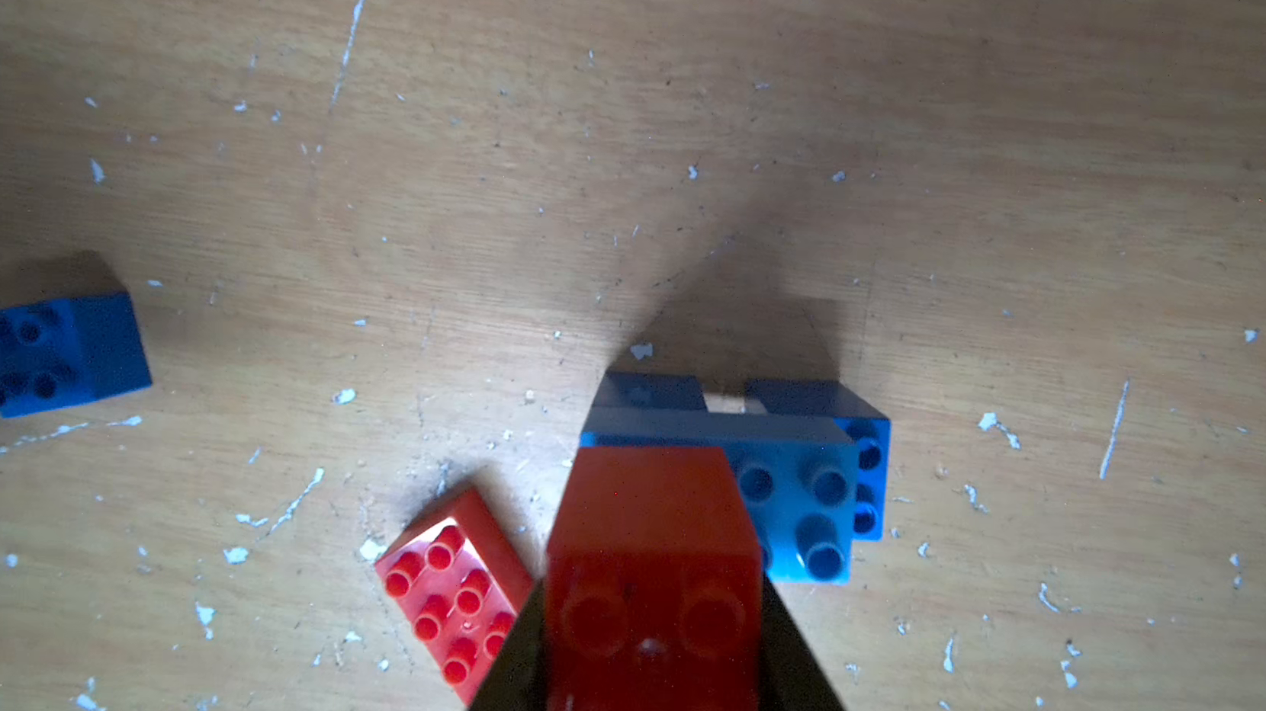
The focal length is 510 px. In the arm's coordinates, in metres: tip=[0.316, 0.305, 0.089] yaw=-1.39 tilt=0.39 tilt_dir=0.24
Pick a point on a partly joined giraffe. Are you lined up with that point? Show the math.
Partly joined giraffe: pixel (796, 492)
Spot straight below the gripper: (637, 603)
Error right in the picture ≈ 0.035 m
Error up in the picture ≈ 0.012 m
Picture right, in the arm's axes = (cos(yaw), sin(yaw)) = (cos(-1.39), sin(-1.39)) = (0.180, -0.984)
Picture up, in the arm's axes = (-sin(yaw), cos(yaw)) = (0.984, 0.180)
Move = error right · picture right + error up · picture up = 0.035 · (0.180, -0.984) + 0.012 · (0.984, 0.180) = (0.018, -0.032) m
Target = tip + move = (0.316, 0.305) + (0.018, -0.032) = (0.334, 0.273) m
Length of the move = √(0.018² + (-0.032)²) = 0.037 m
Lined up (within 0.02 m)? 0.037 ≥ 0.02, so no
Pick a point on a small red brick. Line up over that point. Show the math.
Small red brick: pixel (650, 553)
Spot straight below the gripper: (637, 603)
Error right in the picture ≈ 0.002 m
Error up in the picture ≈ 0.022 m
Picture right, in the arm's axes = (cos(yaw), sin(yaw)) = (cos(-1.39), sin(-1.39)) = (0.180, -0.984)
Picture up, in the arm's axes = (-sin(yaw), cos(yaw)) = (0.984, 0.180)
Move = error right · picture right + error up · picture up = 0.002 · (0.180, -0.984) + 0.022 · (0.984, 0.180) = (0.022, 0.002) m
Target = tip + move = (0.316, 0.305) + (0.022, 0.002) = (0.338, 0.307) m
Length of the move = √(0.022² + 0.002²) = 0.022 m
Lined up already (within 0.02 m)? 0.022 ≥ 0.02, so no
